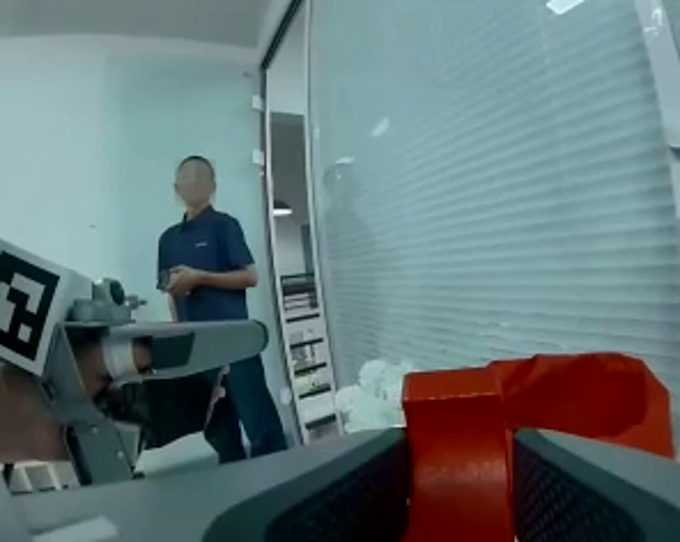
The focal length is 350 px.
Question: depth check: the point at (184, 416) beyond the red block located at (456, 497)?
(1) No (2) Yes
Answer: 2

